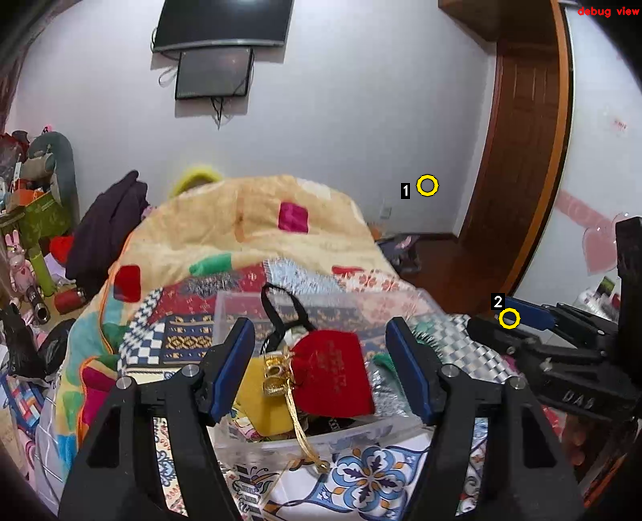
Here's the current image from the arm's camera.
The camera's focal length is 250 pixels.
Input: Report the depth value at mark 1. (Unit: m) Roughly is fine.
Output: The depth is 1.79 m.
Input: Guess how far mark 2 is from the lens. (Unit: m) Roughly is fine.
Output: The camera is 0.16 m from mark 2.
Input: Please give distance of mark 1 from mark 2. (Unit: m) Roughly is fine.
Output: Roughly 1.88 m.
